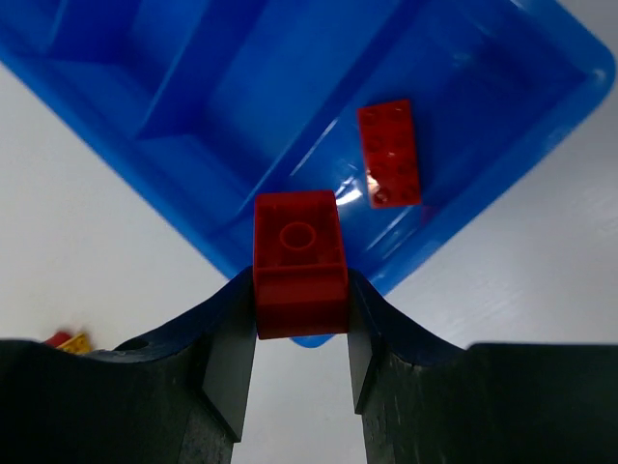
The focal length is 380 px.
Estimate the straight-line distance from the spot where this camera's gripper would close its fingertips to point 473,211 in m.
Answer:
0.083

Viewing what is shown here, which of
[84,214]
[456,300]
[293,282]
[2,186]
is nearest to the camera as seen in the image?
[293,282]

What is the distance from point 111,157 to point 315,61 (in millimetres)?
141

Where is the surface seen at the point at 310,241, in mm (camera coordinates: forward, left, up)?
(142, 3, -4)

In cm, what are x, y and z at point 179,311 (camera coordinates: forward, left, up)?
(36.2, 13.3, -7.9)

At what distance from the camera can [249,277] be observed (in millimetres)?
131

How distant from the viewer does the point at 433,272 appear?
27.0 cm

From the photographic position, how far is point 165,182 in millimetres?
234

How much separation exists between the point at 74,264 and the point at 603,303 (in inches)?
18.11

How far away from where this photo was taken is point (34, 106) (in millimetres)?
342

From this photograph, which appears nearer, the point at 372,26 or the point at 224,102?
the point at 372,26

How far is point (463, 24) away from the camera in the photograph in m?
0.214

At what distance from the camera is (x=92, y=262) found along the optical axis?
381 millimetres

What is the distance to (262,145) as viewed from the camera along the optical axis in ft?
0.913

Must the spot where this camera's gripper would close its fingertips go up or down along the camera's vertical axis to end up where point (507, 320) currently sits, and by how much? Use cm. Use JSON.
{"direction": "down", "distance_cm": 4.5}

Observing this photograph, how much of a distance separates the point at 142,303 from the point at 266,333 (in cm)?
29.1

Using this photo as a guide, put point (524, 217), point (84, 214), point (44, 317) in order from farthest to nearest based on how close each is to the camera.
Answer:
point (44, 317) > point (84, 214) > point (524, 217)

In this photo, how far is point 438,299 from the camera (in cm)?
27.5

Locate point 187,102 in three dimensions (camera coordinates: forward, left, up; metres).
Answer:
(0.259, 0.089, 0.087)

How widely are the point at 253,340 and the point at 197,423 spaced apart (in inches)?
2.16

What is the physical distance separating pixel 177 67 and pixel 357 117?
11.0 cm

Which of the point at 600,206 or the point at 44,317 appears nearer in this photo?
the point at 600,206

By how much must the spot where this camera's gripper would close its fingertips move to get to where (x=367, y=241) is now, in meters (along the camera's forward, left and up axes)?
(0.125, -0.042, 0.011)

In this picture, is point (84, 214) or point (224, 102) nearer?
point (224, 102)

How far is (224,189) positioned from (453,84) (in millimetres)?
165

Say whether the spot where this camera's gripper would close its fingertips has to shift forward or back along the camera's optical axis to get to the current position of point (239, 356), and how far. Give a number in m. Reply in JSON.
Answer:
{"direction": "back", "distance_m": 0.041}

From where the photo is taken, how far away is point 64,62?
25.4cm
